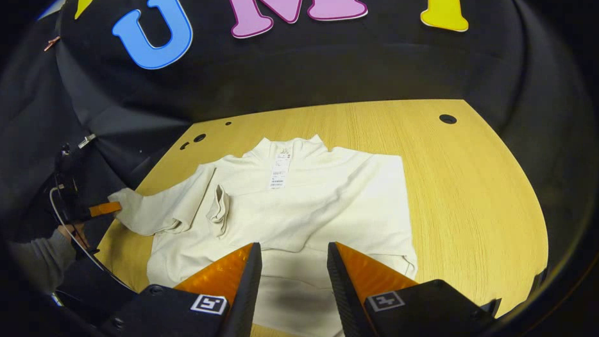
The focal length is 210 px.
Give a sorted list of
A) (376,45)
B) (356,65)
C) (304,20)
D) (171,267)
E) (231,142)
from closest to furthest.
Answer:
1. (171,267)
2. (304,20)
3. (376,45)
4. (356,65)
5. (231,142)

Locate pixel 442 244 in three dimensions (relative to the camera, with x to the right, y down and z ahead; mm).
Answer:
(227, 139, 246)

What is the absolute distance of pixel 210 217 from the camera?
1.125ft

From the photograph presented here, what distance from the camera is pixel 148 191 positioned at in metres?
0.524

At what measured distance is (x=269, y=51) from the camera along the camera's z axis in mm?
493

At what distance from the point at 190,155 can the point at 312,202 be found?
19.55 inches

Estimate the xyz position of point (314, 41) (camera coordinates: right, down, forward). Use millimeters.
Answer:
(48, -389, 459)

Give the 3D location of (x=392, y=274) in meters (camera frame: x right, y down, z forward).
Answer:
(0.054, 0.069, 0.095)

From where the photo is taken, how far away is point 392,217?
0.308 meters

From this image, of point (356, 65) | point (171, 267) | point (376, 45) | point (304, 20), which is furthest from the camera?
point (356, 65)

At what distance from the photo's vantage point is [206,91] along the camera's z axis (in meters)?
0.626

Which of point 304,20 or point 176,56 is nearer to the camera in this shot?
point 304,20

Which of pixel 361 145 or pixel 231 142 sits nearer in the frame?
pixel 361 145

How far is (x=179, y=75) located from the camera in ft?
1.791

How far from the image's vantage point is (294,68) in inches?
21.62

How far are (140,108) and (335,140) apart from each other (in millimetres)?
822

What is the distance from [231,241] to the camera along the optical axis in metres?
0.334

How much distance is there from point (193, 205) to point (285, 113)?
47.0cm

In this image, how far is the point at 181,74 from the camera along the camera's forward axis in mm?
544

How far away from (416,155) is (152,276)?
633 millimetres

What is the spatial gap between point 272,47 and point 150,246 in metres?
0.666

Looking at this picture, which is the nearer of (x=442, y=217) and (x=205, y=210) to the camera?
(x=442, y=217)

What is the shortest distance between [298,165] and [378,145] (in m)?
0.201
